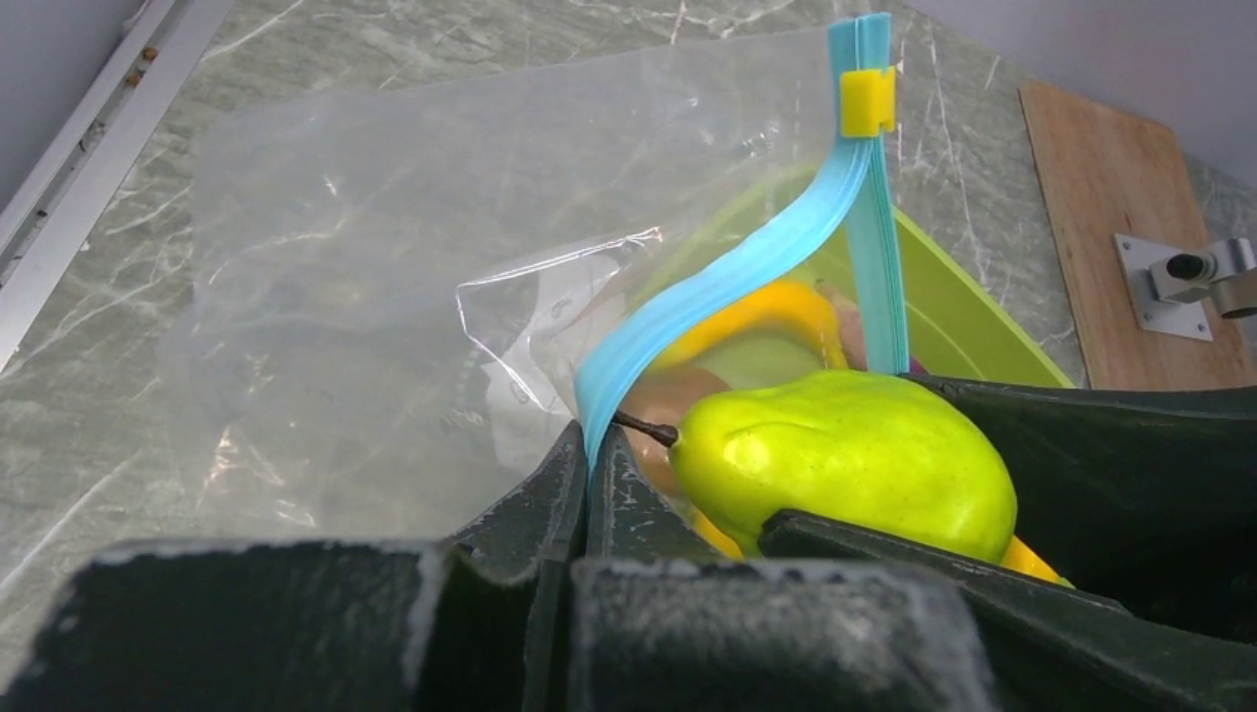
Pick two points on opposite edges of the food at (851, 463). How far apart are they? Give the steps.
Physical size: about 7.9 cm
Opposite edges: (670, 457), (1005, 469)
Apparent size = sqrt((1005 - 670)^2 + (469 - 457)^2) = 335 px
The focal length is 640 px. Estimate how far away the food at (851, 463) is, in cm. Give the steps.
Depth = focal length * physical size / apparent size = 640 * 7.9 / 335 = 15.1 cm
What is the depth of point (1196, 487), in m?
0.15
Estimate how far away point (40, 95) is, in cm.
34.8
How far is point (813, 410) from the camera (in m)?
0.15
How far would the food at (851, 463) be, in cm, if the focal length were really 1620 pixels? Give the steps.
Depth = focal length * physical size / apparent size = 1620 * 7.9 / 335 = 38.2 cm
